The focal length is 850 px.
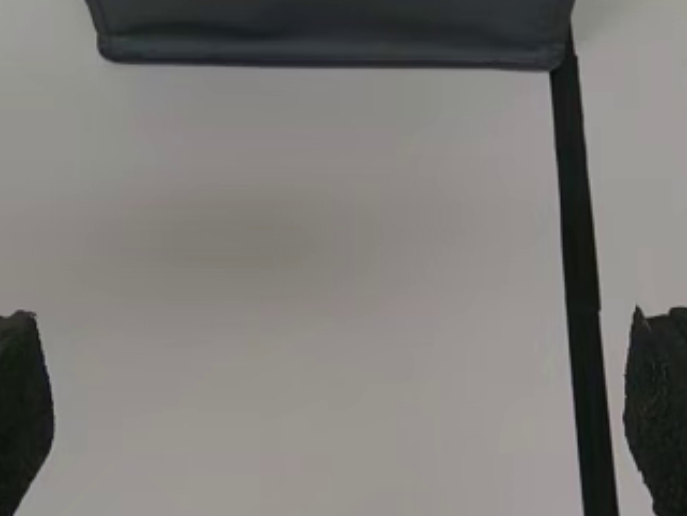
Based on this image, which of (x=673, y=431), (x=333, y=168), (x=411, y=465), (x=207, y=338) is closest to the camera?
(x=673, y=431)

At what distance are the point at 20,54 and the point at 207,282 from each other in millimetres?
206

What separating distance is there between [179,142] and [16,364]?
0.425 meters

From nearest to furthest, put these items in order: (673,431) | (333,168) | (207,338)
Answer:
(673,431), (207,338), (333,168)

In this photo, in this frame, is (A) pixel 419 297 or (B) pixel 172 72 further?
(B) pixel 172 72

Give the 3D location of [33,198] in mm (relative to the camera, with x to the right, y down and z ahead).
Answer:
(-180, -34, 504)

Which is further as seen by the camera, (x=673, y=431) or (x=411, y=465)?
(x=411, y=465)

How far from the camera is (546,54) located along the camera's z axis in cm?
52.3

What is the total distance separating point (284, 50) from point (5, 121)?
0.576 ft

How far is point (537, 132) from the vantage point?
0.512m

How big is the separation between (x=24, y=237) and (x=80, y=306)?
2.24 inches

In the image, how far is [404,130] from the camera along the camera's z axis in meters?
0.516

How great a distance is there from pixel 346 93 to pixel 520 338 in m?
0.189

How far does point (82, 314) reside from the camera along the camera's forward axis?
1.546 ft

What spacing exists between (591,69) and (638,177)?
0.268 ft

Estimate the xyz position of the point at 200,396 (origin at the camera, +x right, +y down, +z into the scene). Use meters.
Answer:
(-0.075, 0.073, 0.448)

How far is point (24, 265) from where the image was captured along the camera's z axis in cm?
48.6

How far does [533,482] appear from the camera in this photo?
0.421m

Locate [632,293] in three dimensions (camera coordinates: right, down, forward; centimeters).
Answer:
(16.2, 2.0, 46.4)

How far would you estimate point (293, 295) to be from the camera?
1.545 feet

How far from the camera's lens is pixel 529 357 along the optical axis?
1.476 ft

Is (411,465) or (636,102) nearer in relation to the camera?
(411,465)

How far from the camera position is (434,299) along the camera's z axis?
0.467m
